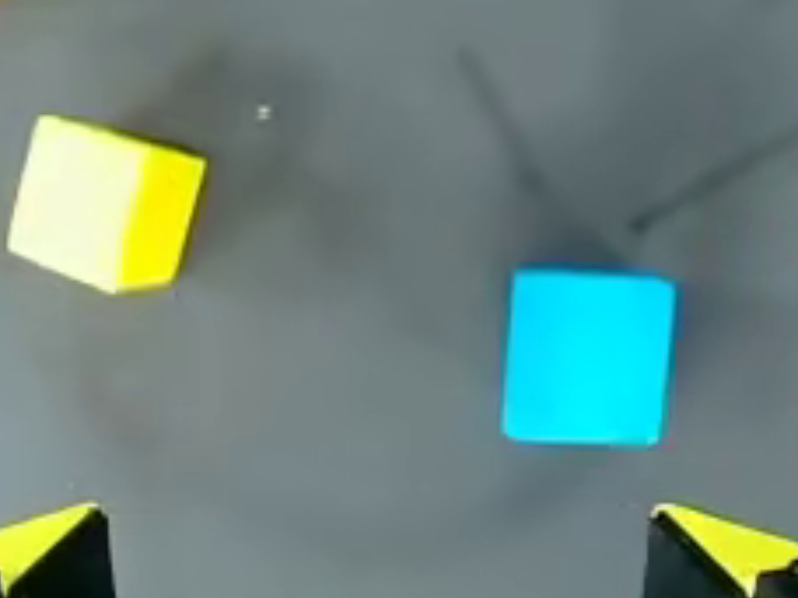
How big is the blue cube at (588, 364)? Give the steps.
Actual size ~ 3.1 cm
Opposite edges: (584, 442), (594, 271)
Apparent size = sqrt((594 - 584)**2 + (442 - 271)**2) = 171 px
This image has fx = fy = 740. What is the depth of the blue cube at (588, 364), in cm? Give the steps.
Depth = focal length * actual size / apparent size = 740 * 3.1 / 171 = 13.4 cm
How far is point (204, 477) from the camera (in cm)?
17.2
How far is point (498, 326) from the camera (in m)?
0.161
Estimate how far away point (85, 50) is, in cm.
17.5
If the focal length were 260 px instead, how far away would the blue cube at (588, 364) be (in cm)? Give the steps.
Depth = focal length * actual size / apparent size = 260 * 3.1 / 171 = 4.7 cm
